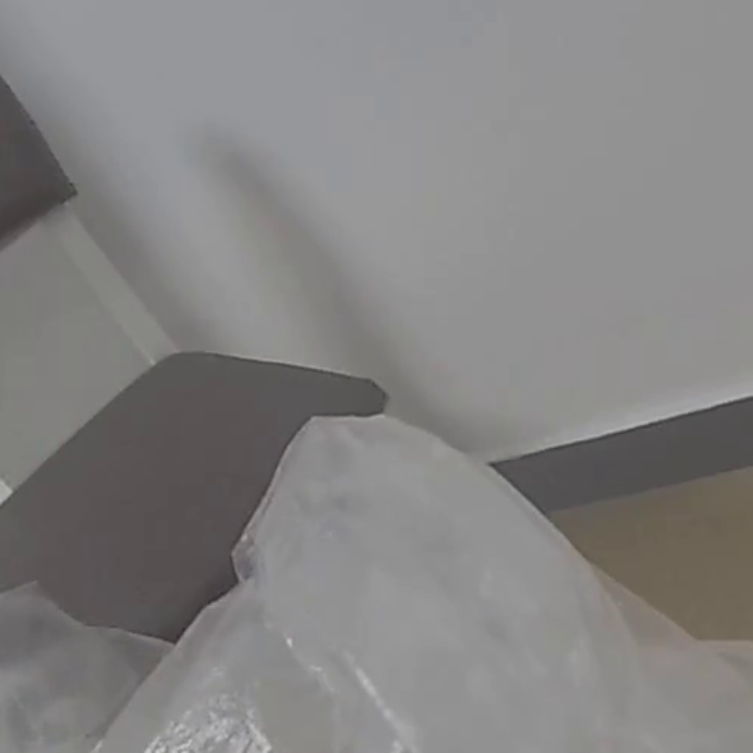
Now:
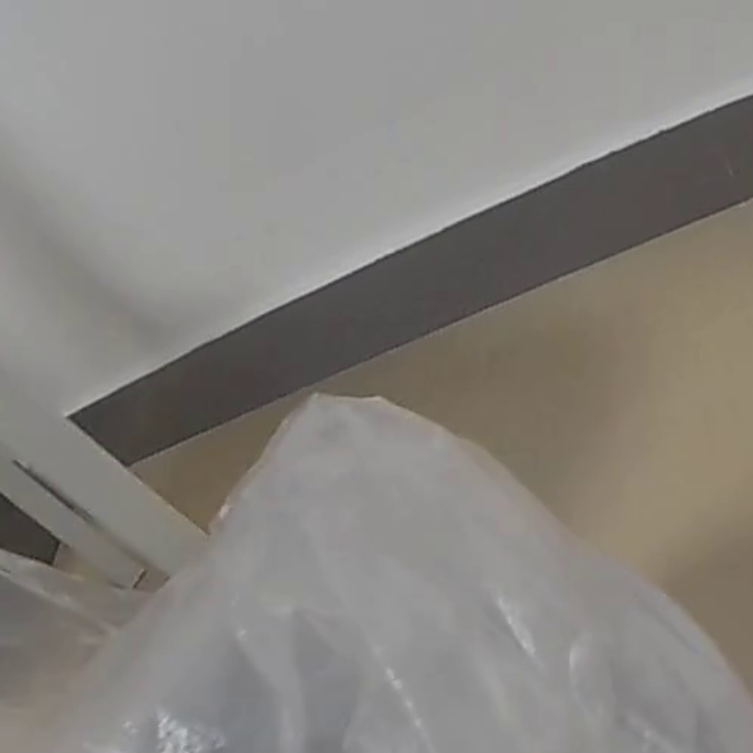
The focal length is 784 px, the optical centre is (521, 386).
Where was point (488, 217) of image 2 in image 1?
out of view
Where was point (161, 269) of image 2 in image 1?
[473, 400]
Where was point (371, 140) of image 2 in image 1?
[672, 330]
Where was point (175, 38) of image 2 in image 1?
[525, 231]
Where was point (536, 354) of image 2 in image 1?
out of view
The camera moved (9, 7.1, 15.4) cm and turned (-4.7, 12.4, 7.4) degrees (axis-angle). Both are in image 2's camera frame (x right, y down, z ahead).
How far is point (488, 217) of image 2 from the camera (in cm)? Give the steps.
In image 1: out of view, so can't triangulate
Estimated depth ≈ 65.7 cm
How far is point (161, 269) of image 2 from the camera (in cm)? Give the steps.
In image 1: (473, 400)
Lens distortion: too large to triangulate
Estimated depth ≈ 67.6 cm
